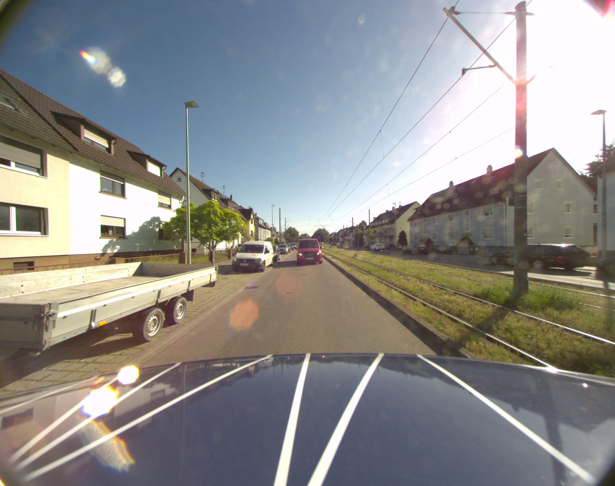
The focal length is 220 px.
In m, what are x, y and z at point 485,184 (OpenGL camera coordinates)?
(25.10, 8.64, -30.60)

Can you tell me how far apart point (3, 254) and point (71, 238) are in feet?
8.75

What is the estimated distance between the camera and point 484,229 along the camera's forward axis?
27706 mm

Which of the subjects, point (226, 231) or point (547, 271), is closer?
point (547, 271)

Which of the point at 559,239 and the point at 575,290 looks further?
the point at 559,239

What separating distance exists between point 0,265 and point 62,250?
2199 millimetres

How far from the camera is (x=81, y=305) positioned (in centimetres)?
366

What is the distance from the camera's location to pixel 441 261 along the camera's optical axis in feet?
61.4

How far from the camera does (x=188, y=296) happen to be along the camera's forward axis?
4558mm

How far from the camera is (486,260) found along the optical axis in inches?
727

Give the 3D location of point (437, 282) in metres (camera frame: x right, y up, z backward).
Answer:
(4.92, -1.41, -8.28)

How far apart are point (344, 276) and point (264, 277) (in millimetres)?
4138

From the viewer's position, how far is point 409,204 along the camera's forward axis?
2283 inches

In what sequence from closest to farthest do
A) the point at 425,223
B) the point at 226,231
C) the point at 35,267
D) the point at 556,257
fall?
the point at 35,267 < the point at 556,257 < the point at 226,231 < the point at 425,223

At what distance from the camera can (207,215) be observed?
17257 mm

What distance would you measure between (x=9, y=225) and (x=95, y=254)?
139 inches

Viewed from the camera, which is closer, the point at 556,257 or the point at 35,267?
the point at 35,267

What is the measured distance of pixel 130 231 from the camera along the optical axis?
15.0 meters

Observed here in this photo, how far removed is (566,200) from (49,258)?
1737 inches

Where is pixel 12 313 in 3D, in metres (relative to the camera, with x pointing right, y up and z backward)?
(-4.25, -0.98, -3.10)

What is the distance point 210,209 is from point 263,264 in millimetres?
8323

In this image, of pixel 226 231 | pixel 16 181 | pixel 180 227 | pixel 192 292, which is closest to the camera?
pixel 192 292

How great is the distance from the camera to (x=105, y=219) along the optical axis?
13.2 meters
